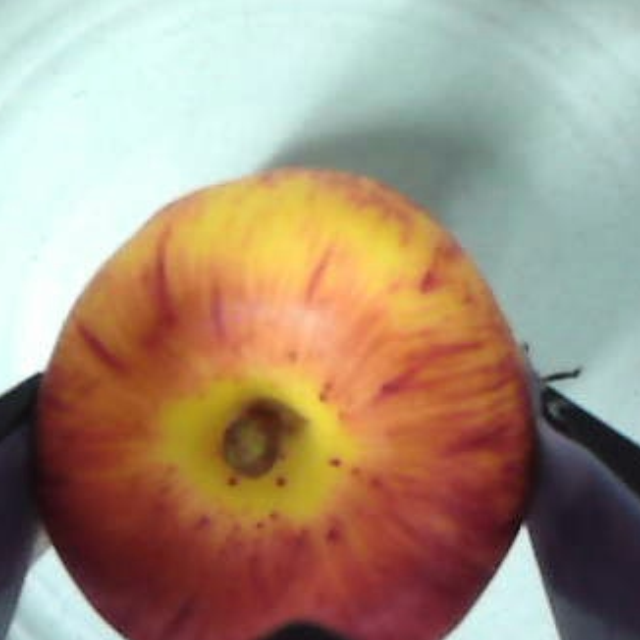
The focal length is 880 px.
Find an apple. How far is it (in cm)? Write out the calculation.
Pixel: (287, 423)
Opposite edges: (36, 452), (528, 400)
Apparent size = sqrt((528 - 36)^2 + (452 - 400)^2) = 495 px
True size ≈ 6.1 cm
Distance = focal length * true size / apparent size = 880 * 6.1 / 495 = 10.8 cm
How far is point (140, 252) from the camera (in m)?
0.109
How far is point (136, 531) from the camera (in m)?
0.102
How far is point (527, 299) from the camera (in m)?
0.164
